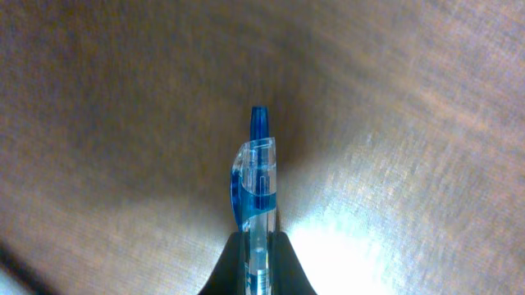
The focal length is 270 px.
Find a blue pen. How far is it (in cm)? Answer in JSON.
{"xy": [254, 168], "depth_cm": 9.1}
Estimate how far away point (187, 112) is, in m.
0.09
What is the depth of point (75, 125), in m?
0.09
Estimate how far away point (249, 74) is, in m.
0.09
